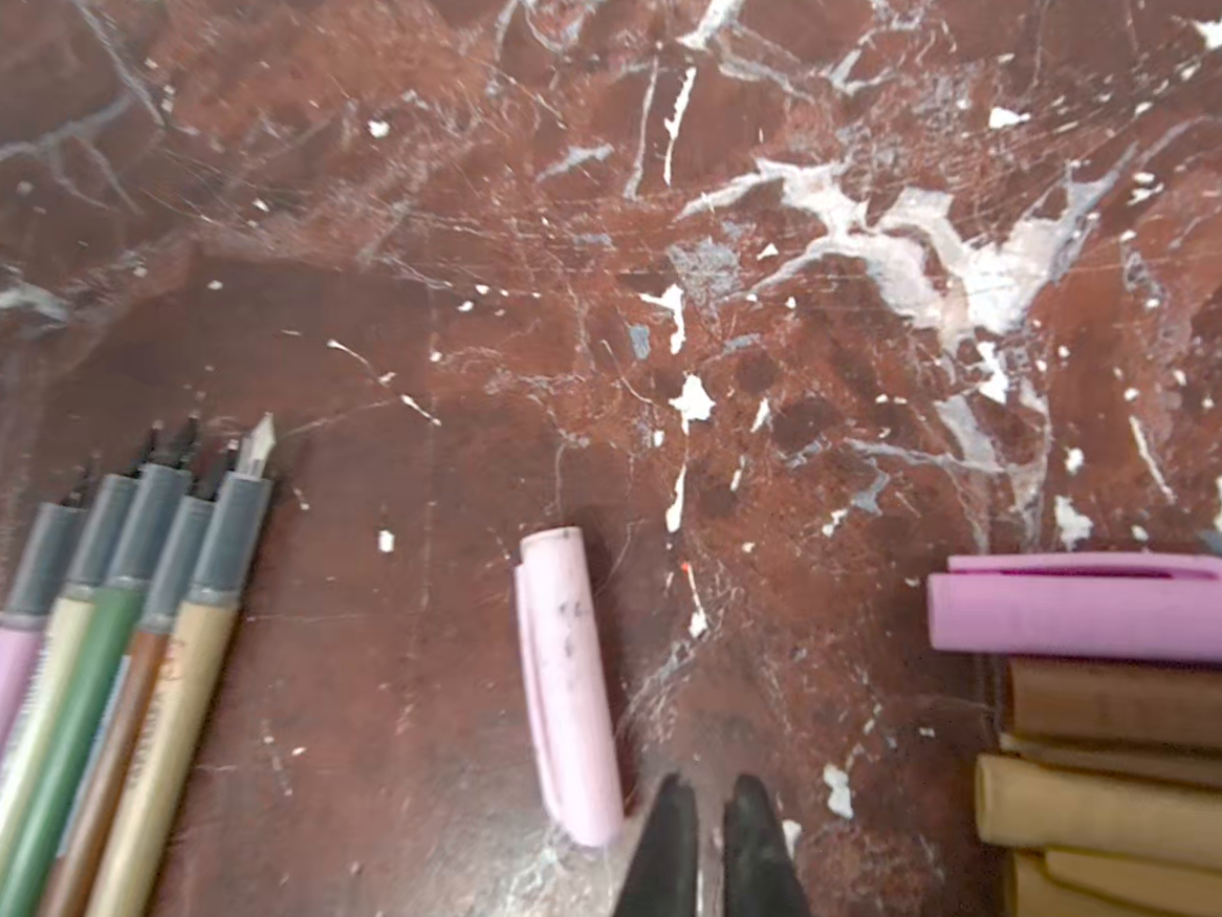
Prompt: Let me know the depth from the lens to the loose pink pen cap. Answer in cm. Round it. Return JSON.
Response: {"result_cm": 15}

